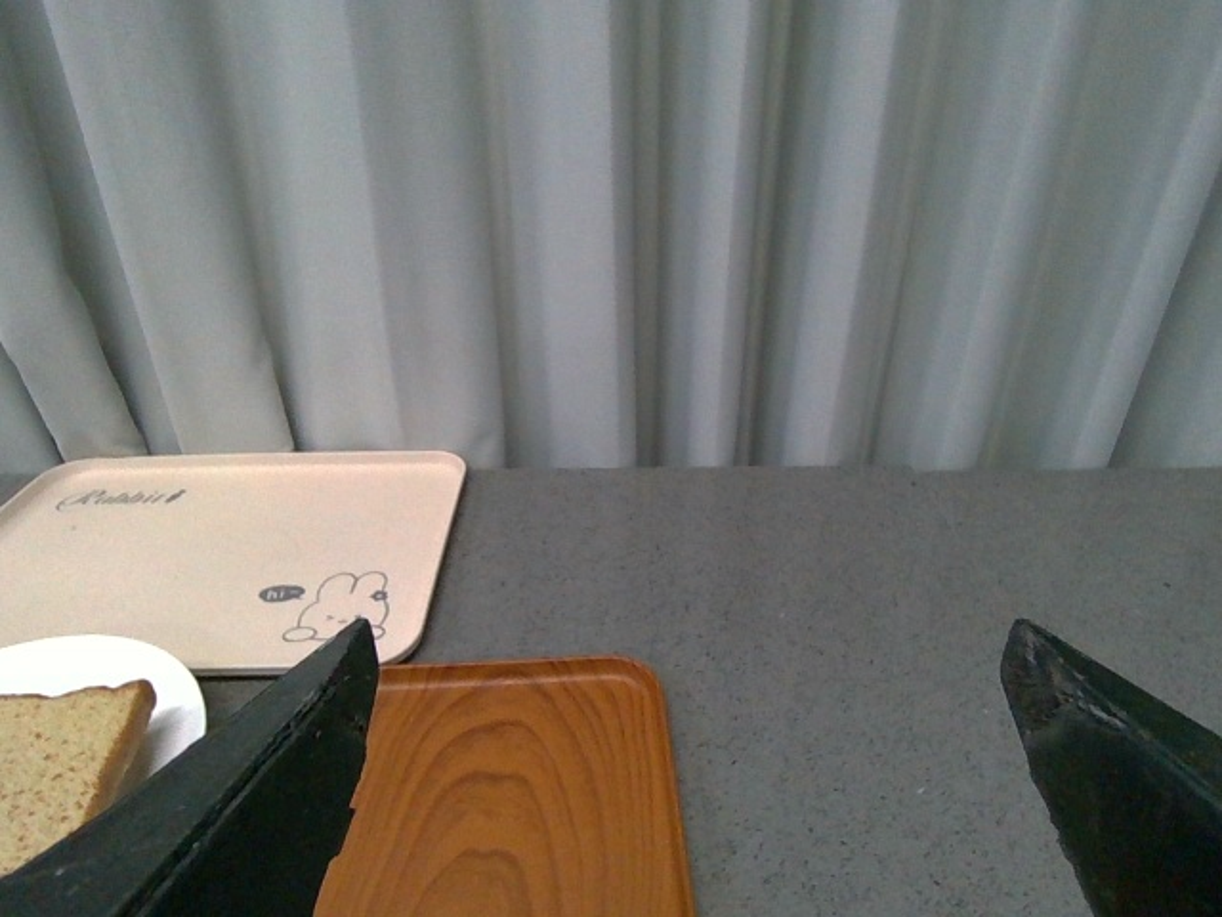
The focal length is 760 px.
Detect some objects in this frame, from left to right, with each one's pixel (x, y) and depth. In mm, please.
- bread slice: [63, 761]; 363 mm
- white plate: [67, 663]; 453 mm
- beige rabbit cutting board: [233, 564]; 582 mm
- brown wooden cutting board: [533, 788]; 406 mm

